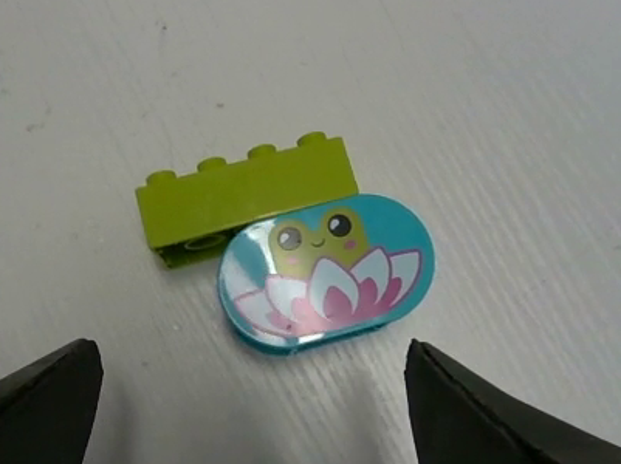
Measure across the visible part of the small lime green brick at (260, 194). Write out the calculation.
Real span: about 6.3 cm
Endpoints: (144, 225), (352, 170)
Span in pixels = sqrt((352 - 144)^2 + (225 - 170)^2) = 215 px
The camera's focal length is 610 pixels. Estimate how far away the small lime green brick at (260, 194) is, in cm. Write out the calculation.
Depth = focal length * real span / span in pixels = 610 * 6.3 / 215 = 17.9 cm
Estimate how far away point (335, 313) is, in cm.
17.1
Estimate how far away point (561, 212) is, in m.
0.21
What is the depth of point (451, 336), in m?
0.20
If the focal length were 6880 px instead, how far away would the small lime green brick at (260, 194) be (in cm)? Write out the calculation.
Depth = focal length * real span / span in pixels = 6880 * 6.3 / 215 = 201.6 cm
